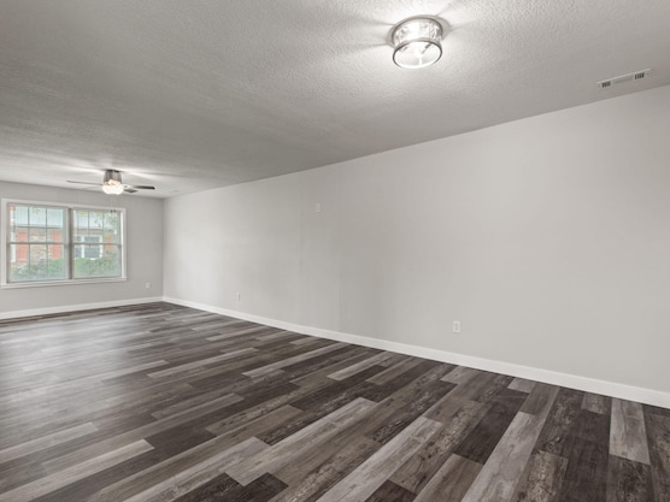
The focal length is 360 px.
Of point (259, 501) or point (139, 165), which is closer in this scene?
point (259, 501)

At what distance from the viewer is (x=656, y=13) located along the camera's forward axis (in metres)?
1.82

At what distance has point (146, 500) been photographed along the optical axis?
1804mm

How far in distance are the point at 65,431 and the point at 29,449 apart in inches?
8.8

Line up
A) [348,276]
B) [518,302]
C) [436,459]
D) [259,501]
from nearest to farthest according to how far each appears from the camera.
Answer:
[259,501]
[436,459]
[518,302]
[348,276]

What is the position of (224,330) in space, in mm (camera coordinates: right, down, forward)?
(-1699, 1230, 5578)

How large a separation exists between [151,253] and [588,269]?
27.4 ft

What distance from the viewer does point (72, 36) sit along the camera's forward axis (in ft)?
6.77

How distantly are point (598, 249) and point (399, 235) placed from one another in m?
1.99

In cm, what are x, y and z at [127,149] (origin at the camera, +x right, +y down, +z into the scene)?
(-250, -122, 437)

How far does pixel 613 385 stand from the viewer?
2.90 meters

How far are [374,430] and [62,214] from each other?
7.55 meters

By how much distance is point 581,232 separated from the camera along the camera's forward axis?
304 cm

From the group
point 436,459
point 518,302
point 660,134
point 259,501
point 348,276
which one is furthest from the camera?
point 348,276

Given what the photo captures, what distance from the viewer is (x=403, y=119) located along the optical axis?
3.37 metres

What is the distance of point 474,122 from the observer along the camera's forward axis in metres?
3.40

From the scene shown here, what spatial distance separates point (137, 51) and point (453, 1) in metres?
1.86

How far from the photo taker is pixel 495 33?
2.00 m

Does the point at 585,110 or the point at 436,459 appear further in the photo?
the point at 585,110

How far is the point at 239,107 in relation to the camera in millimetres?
3091

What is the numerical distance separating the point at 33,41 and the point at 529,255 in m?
4.00

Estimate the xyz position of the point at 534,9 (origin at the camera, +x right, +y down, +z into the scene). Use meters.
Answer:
(1.04, -1.26, 1.80)

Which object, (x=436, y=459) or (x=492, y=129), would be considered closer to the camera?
(x=436, y=459)
